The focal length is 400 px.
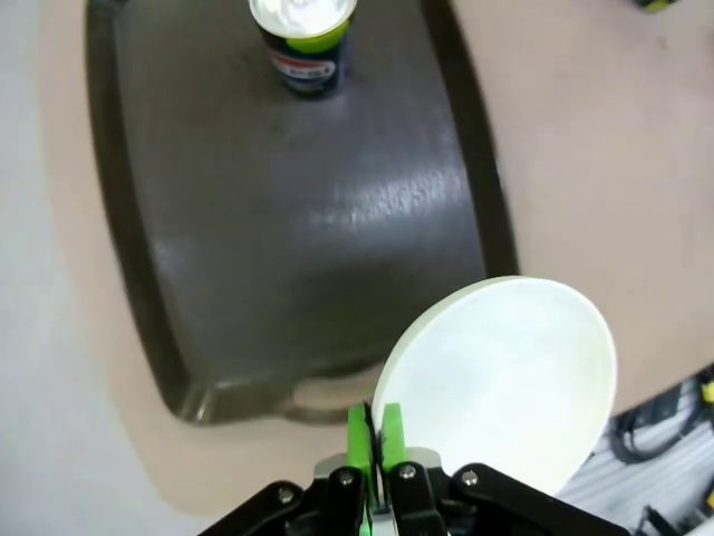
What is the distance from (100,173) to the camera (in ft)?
0.842

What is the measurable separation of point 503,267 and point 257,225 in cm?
19.0

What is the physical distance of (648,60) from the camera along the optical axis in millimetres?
293

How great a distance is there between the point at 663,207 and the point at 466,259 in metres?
0.244

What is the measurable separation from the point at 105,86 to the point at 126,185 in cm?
8.3

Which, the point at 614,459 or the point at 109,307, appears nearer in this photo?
the point at 109,307

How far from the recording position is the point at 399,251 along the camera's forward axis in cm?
28.8

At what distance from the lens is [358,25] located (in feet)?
0.857

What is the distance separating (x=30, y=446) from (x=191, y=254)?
0.935ft

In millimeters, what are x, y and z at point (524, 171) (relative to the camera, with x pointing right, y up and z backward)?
(140, 83, -293)

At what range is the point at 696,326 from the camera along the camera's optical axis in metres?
0.368

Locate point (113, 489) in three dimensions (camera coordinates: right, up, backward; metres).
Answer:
(-0.237, -0.214, -0.319)

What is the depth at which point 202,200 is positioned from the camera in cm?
26.6

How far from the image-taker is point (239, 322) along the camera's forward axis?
0.934 feet

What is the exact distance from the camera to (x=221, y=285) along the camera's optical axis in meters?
0.279

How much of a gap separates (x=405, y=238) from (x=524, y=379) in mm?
156

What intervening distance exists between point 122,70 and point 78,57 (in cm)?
4.7

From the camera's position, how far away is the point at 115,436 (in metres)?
0.300

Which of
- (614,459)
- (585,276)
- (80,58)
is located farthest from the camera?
(614,459)

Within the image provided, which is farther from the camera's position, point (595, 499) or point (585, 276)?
point (595, 499)

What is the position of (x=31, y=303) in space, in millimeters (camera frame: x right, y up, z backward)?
(-266, -22, -266)

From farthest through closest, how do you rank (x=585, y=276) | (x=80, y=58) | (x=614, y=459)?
(x=614, y=459), (x=585, y=276), (x=80, y=58)

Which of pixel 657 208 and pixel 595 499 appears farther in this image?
pixel 595 499
